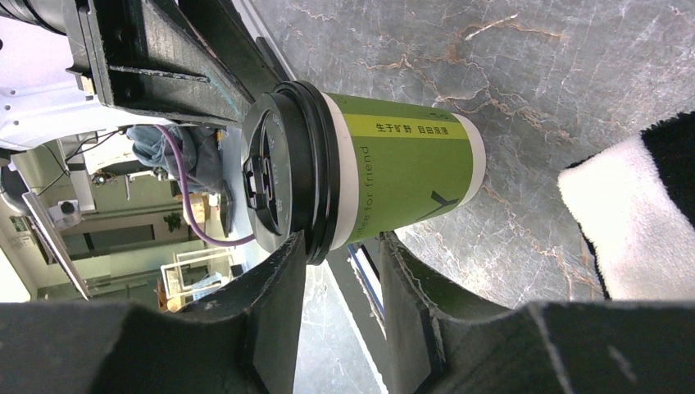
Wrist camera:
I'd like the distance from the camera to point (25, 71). Somewhere near 15.0 in.
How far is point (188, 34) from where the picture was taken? Around 6.9 in.
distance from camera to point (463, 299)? That's 3.1 in.
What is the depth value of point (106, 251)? About 209.4 in.
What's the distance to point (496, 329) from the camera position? I'd estimate 1.6 in.
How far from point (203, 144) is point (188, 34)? Approximately 27.2 in.
